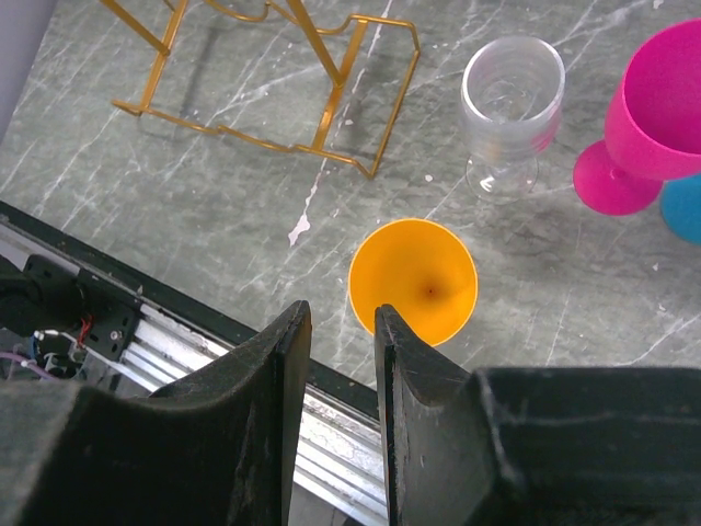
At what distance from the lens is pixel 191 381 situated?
0.08 metres

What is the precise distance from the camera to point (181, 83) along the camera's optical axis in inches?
21.67

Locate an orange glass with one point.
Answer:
(413, 279)

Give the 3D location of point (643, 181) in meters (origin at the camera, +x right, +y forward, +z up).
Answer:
(0.257, 0.385, 0.071)

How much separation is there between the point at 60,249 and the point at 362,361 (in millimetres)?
445

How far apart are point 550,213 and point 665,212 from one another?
96mm

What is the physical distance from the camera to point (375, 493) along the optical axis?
42.6 centimetres

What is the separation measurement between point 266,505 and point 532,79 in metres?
0.28

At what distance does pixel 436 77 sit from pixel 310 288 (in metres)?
0.26

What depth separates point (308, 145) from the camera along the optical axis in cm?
49.0

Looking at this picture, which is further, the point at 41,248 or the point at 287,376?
the point at 41,248

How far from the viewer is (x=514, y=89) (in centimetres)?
28.0

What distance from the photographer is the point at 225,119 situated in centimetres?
52.6

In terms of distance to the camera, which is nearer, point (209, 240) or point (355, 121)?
point (355, 121)

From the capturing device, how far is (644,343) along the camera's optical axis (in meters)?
0.38

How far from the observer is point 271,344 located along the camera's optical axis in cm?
10.3

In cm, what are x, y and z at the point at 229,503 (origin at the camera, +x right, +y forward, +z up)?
(-2.0, 6.5, -3.7)

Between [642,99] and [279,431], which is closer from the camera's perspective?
[279,431]
